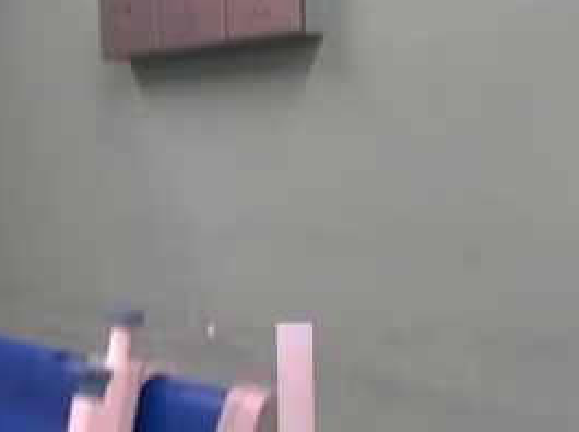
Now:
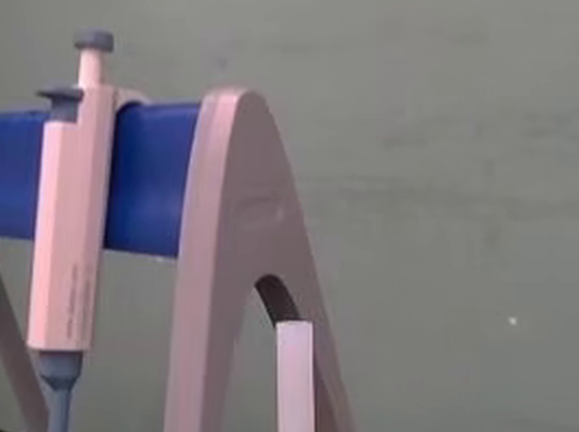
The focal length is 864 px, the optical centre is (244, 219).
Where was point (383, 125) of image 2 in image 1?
[385, 322]
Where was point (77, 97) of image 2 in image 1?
[106, 377]
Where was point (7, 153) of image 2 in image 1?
[31, 389]
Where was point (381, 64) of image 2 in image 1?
[386, 264]
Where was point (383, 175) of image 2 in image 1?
[382, 370]
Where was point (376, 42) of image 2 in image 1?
[383, 243]
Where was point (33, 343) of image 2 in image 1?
out of view
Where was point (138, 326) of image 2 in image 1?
out of view
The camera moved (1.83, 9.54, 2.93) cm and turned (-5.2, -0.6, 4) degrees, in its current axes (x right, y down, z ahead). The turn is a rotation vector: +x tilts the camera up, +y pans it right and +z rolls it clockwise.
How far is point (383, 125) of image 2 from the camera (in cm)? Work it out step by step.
Same point in image 1: (385, 322)
Lens distortion: small
Corrected for the turn = (385, 322) rotated by (5.2, 0.6, -4) degrees = (397, 233)
Disparity in y = 233 - 125 = 108 px
Pixels from centre = 233 - 219 = 14 px
Depth = (focal length × move down - pixels from centre × move ahead) / disparity = (864 × 9.54 - 14 × 2.93) / 108 = (8242.56 - 41.02) / 108 = 8201.54 / 108 = 75.9 cm
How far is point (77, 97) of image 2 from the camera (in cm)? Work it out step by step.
Same point in image 1: (106, 377)
Lens distortion: small
Corrected for the turn = (106, 377) rotated by (5.2, 0.6, -4) degrees = (125, 306)
Disparity in y = 306 - 97 = 209 px
Pixels from centre = 306 - 219 = 87 px
Depth = (focal length × move down - pixels from centre × move ahead) / disparity = (864 × 9.54 - 87 × 2.93) / 209 = (8242.56 - 254.91) / 209 = 7987.65 / 209 = 38.2 cm
